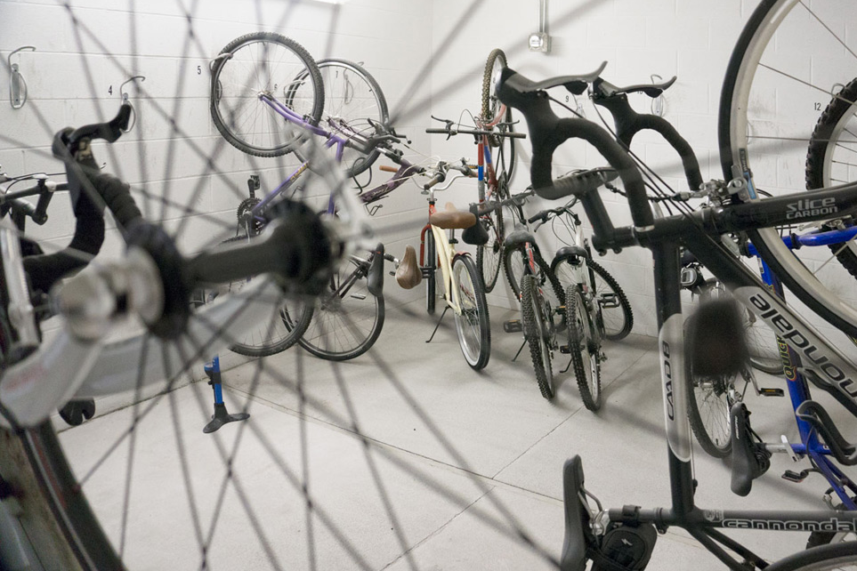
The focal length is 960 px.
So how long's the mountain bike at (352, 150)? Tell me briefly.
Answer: Around 1.65m long.
